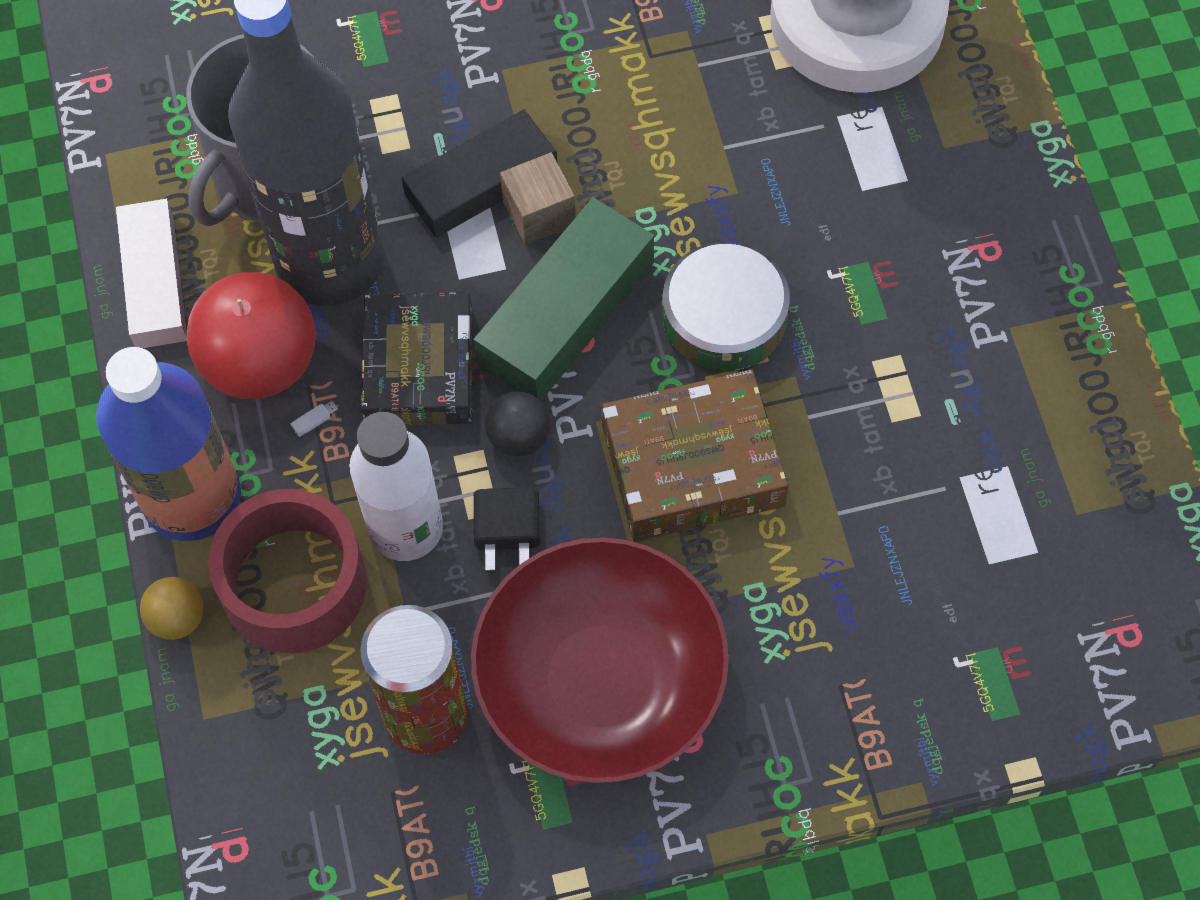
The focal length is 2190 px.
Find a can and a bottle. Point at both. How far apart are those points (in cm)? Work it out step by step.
Can: pixel (415, 678), depth: about 125.3 cm
Bottle: pixel (303, 162), depth: about 133.8 cm
Gap across the image: about 31.6 cm
Depth gap = 133.8 - 125.3 = 8.5 cm
Distance = sqrt(gap across the image^2 + depth gap^2) = sqrt(31.6^2 + 8.5^2) = 32.7 cm
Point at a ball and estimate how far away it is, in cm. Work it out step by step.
Position in the image: (517, 424)
Edge pixels: (485, 424), (549, 424)
Span in the image = 549 - 485 = 64 px
Actual span: about 4.2 cm
Depth = focal length * actual span / span in the image = 2190 * 4.2 / 64 = 143.7 cm
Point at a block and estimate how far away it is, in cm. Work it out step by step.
Position in the image: (151, 274)
Edge pixels: (123, 277), (179, 270)
Span in the image = sqrt((179 - 123)^2 + (277 - 270)^2) = 56 px
Actual span: about 3.8 cm
Depth = focal length * actual span / span in the image = 2190 * 3.8 / 56 = 148.6 cm
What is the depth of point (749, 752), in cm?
136.9
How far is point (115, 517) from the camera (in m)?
2.113
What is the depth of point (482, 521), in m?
1.415
